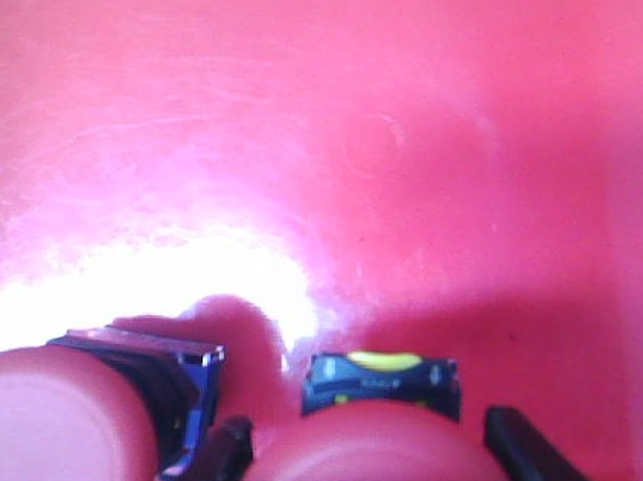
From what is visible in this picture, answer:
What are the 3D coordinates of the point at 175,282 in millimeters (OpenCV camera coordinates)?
(-37, 11, 193)

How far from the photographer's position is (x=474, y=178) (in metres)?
0.190

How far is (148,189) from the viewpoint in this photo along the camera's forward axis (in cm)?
19.5

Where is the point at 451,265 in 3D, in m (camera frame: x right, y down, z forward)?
(0.033, 0.006, 0.189)

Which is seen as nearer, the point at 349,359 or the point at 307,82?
the point at 349,359

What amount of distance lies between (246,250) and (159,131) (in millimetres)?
37

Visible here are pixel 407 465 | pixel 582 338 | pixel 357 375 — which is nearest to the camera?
pixel 407 465

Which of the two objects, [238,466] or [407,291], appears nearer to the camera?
[238,466]

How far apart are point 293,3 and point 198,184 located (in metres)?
0.052

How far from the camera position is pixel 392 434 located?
89 millimetres

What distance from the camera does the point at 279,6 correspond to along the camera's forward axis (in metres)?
0.194

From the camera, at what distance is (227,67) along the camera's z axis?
0.638 feet

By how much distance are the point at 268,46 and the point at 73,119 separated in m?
0.053

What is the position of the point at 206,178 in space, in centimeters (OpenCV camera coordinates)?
(-2.9, -1.6, 19.4)

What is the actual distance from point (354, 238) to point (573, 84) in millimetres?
68

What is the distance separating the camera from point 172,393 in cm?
15.6

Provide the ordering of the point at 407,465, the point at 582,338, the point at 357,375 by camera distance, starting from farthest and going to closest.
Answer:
the point at 582,338, the point at 357,375, the point at 407,465

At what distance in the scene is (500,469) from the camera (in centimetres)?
9.3

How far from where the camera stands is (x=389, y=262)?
19.0cm

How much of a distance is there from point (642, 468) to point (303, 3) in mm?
146

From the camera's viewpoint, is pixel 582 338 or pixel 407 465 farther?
pixel 582 338

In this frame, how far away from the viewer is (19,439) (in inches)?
4.55

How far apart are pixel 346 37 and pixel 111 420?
0.116 meters
